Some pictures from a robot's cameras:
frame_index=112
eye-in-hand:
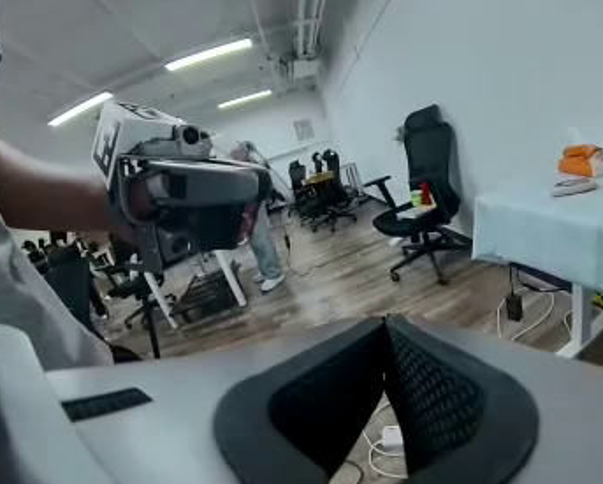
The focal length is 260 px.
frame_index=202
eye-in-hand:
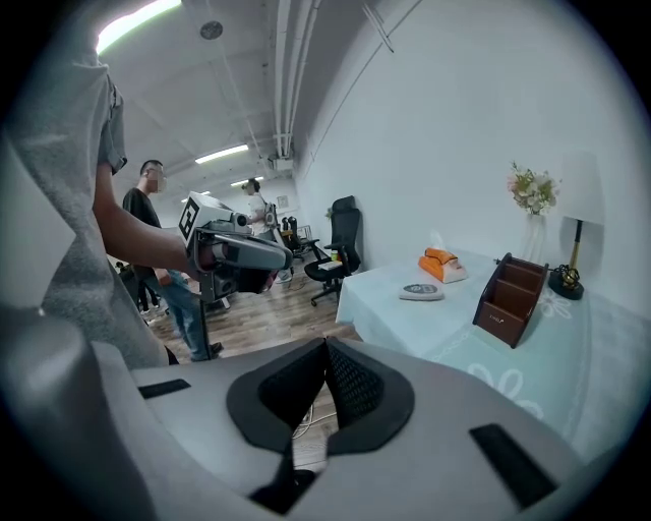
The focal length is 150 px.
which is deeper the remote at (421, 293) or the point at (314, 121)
point at (314, 121)

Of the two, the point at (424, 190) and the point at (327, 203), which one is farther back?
point at (327, 203)

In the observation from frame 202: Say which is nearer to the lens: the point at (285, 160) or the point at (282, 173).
point at (285, 160)

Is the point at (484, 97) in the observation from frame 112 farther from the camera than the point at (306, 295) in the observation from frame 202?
No

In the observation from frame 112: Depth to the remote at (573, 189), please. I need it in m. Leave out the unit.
0.37

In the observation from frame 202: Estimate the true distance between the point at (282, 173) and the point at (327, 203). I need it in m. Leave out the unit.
3.27

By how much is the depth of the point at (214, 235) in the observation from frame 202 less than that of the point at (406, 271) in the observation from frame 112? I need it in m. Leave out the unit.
1.76

